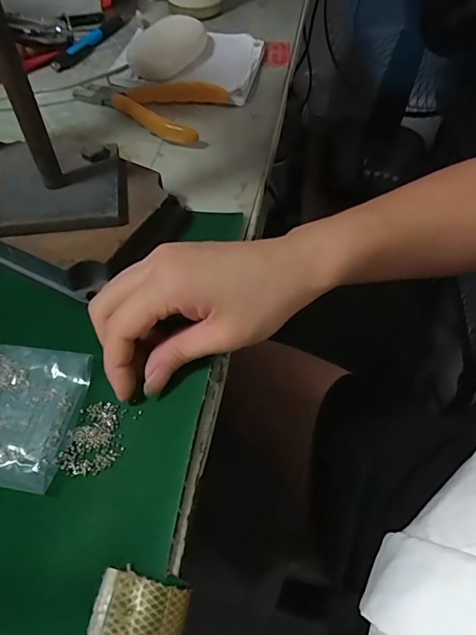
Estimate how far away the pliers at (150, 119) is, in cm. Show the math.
Edge pixels: (74, 97), (230, 97)
Real size parallel to the image plane ≈ 14.8 cm
Size in the image = 230 - 74 = 156 px
Focal length ≈ 450 px
Depth = focal length * real size / size in the image = 450 * 14.8 / 156 = 42.7 cm
